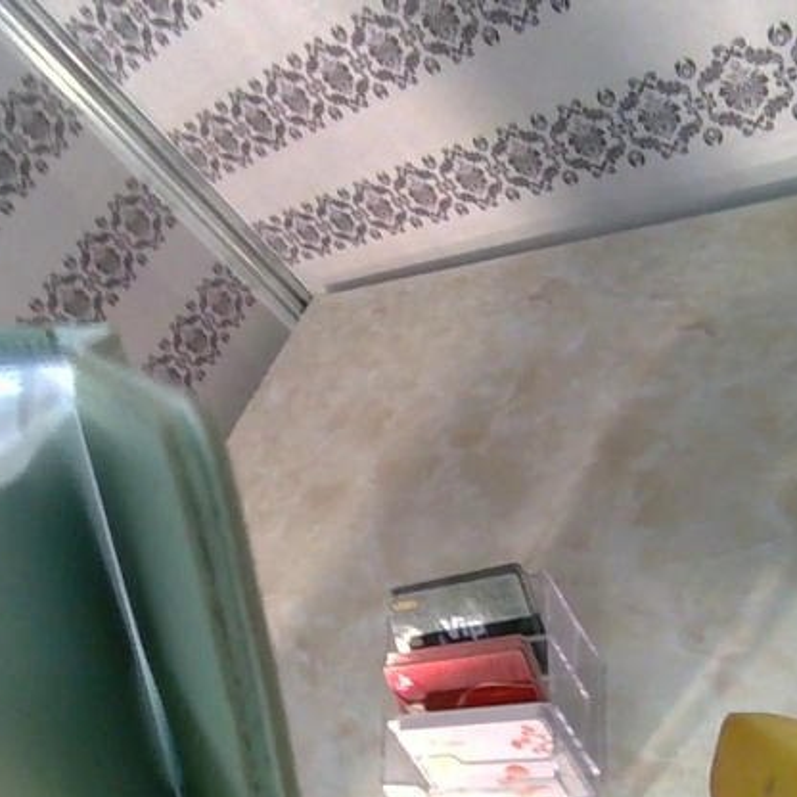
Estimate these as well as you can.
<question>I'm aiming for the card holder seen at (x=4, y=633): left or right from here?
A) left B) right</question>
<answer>A)</answer>
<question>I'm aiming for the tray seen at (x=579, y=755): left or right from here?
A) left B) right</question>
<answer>B)</answer>
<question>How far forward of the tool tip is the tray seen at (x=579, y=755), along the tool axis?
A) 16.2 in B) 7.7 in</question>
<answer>B)</answer>
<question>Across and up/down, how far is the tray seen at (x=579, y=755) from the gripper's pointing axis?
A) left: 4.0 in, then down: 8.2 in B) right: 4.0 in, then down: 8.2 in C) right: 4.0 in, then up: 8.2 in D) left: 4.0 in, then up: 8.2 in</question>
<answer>B)</answer>
